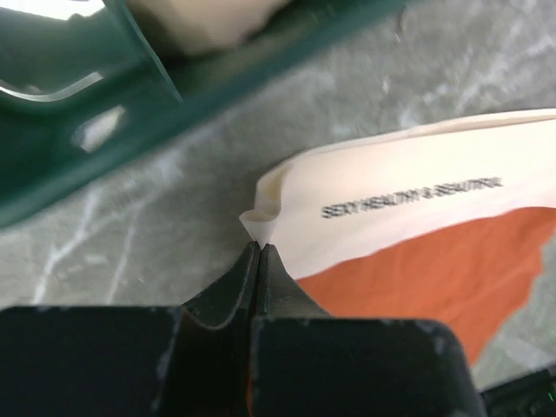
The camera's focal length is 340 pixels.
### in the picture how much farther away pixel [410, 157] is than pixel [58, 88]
7.7 cm

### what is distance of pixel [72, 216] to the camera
14.8 cm

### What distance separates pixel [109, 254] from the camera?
16.1 cm

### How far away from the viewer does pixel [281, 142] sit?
17.2 cm

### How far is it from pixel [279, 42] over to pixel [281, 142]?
4.6 cm

